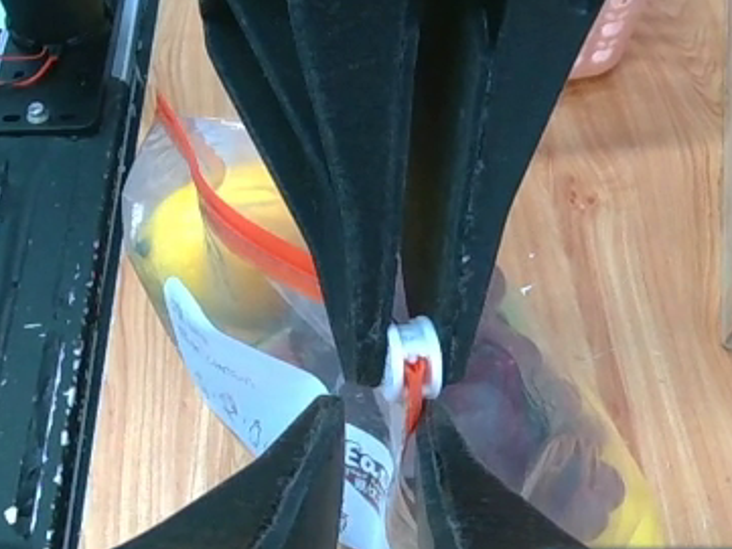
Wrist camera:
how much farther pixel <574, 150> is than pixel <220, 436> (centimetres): 10.8
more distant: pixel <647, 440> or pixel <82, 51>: pixel <82, 51>
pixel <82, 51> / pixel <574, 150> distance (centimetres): 33.5
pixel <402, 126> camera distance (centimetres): 11.7
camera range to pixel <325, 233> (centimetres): 14.8
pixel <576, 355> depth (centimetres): 41.9
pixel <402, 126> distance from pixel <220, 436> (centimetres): 30.8
